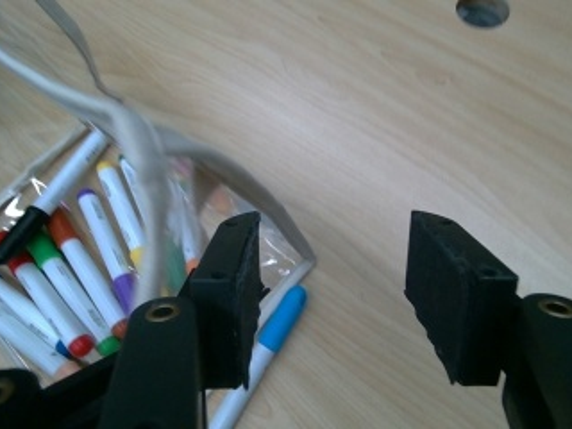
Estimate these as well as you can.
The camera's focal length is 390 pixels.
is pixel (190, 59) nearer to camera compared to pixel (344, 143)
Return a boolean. False
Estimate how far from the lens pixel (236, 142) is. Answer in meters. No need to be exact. Approx. 0.34 m
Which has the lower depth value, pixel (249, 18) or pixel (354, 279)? Pixel (354, 279)
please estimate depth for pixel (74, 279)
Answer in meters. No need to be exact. Approx. 0.30 m
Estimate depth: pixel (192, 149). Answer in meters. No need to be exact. Approx. 0.12 m
